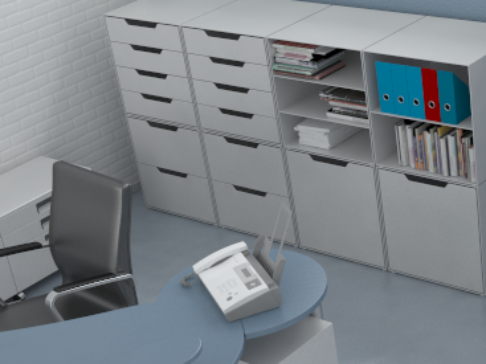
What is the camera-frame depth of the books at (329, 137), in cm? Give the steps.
Edge pixels: (295, 127), (353, 132)
True size across the line of sight ≈ 29.3 cm
Size in the image = √((353 - 295)² + (132 - 127)²) = 58 px
Focal length ≈ 1170 px
Distance = focal length · true size / size in the image = 1170 · 29.3 / 58 = 591.1 cm
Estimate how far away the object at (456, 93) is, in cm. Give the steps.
Edge pixels: (451, 71), (456, 124)
True size across the line of sight ≈ 23.4 cm
Size in the image = √((456 - 451)² + (124 - 71)²) = 53 px
Distance = focal length · true size / size in the image = 1170 · 23.4 / 53 = 516.6 cm
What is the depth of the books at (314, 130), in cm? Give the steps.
Edge pixels: (294, 127), (340, 127)
True size across the line of sight ≈ 22.9 cm
Size in the image = 340 - 294 = 46 px
Distance = focal length · true size / size in the image = 1170 · 22.9 / 46 = 582.5 cm
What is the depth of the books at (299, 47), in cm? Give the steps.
Edge pixels: (272, 42), (331, 49)
True size across the line of sight ≈ 28.2 cm
Size in the image = √((331 - 272)² + (49 - 42)²) = 59 px
Distance = focal length · true size / size in the image = 1170 · 28.2 / 59 = 559.2 cm
